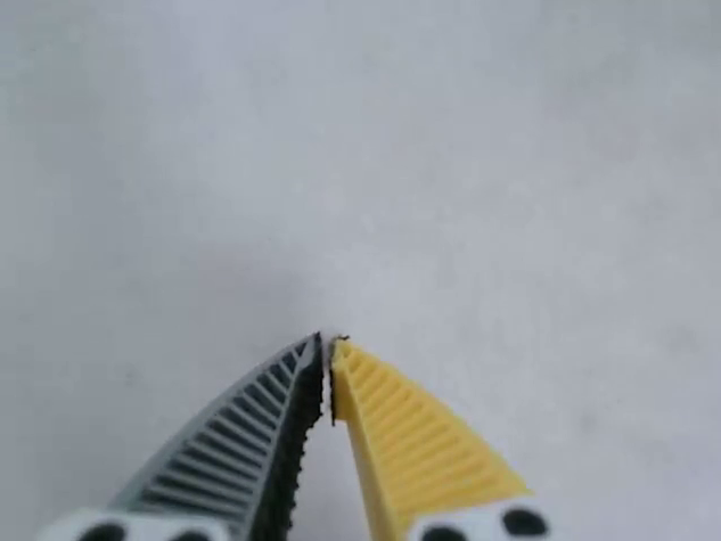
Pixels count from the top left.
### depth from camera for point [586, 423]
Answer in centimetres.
14.3

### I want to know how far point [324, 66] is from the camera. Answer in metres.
0.143

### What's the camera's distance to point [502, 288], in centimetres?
14.2

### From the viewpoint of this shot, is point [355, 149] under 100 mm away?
no

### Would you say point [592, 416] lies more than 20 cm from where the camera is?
no

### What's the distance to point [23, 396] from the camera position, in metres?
0.176

